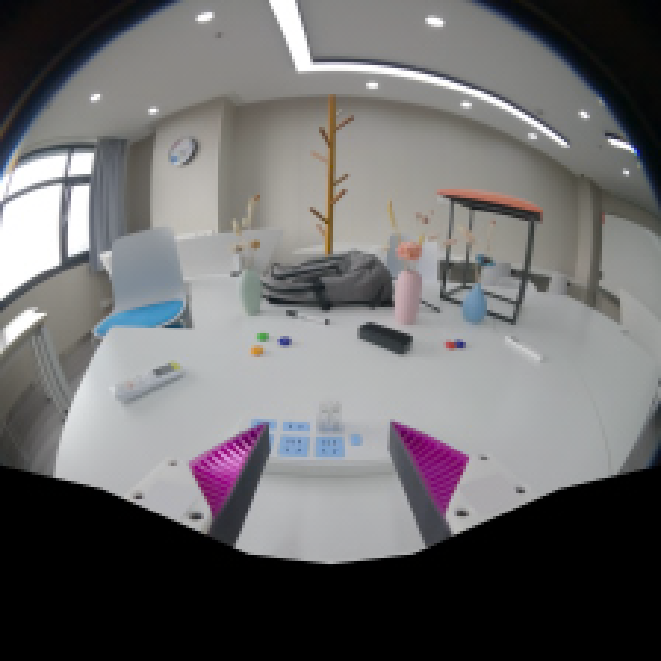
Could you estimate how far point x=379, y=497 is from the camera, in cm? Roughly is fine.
26 cm
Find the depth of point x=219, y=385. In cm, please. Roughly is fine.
46 cm
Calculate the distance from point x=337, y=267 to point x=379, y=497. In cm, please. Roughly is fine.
75 cm
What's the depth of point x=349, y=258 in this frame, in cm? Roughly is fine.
91 cm
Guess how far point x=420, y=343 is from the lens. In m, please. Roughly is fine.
0.64 m
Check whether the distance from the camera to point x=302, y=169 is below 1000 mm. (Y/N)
N
